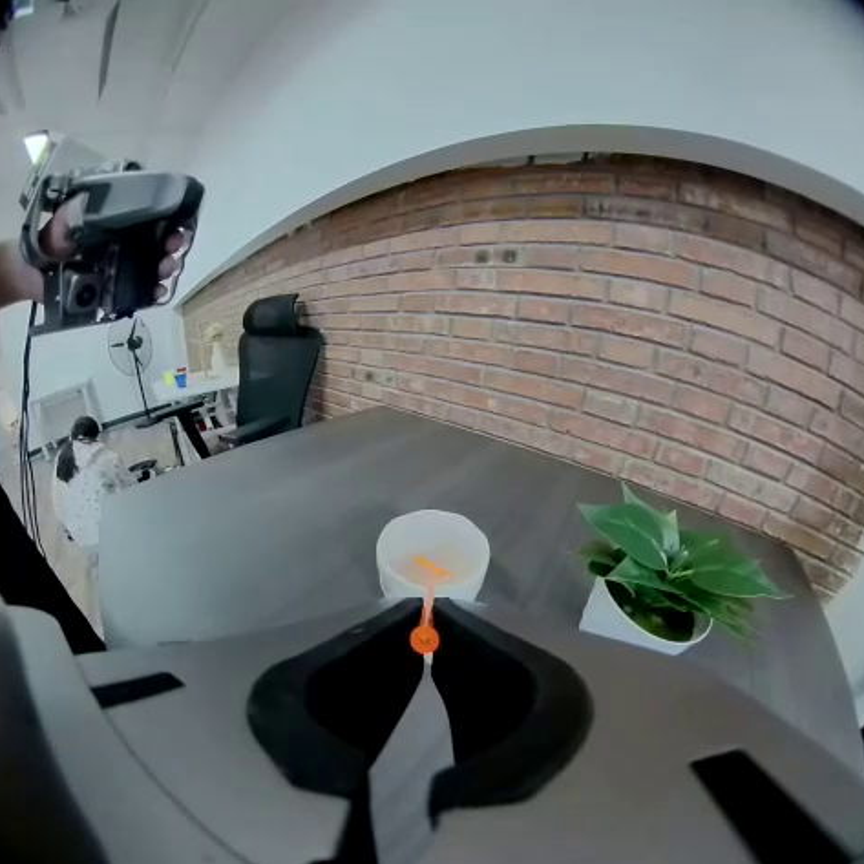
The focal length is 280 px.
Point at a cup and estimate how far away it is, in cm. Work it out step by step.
Position in the image: (444, 539)
Edges: (376, 551), (488, 557)
Apparent size = sqrt((488 - 376)^2 + (557 - 551)^2) = 112 px
Real size ≈ 9.9 cm
Distance from the camera = focal length * real size / apparent size = 280 * 9.9 / 112 = 24.8 cm
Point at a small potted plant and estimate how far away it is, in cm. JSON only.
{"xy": [663, 583], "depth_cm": 16.3}
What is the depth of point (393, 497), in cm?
44.3
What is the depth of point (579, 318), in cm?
49.3
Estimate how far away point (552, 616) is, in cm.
26.5
